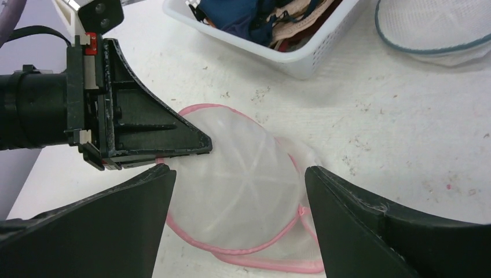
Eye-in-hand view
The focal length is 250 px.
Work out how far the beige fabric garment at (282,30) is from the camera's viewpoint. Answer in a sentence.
I'd estimate 0.381 metres.
